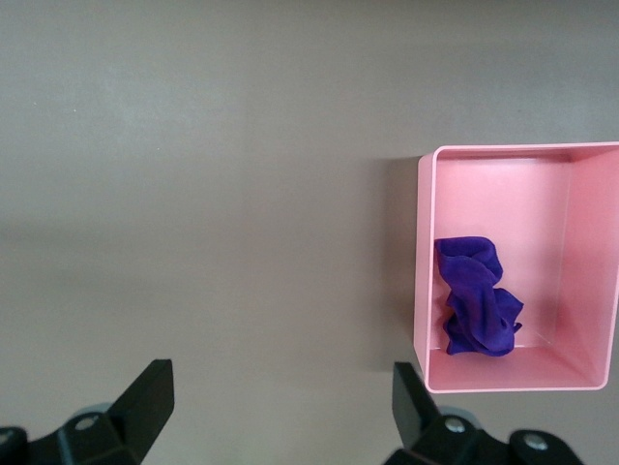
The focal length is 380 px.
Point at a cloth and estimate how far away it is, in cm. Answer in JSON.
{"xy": [482, 325], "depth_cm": 51.1}
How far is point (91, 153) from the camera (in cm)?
54.0
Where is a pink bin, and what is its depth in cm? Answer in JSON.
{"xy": [543, 201], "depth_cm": 54.2}
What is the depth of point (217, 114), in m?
0.528
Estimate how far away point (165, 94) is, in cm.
52.4
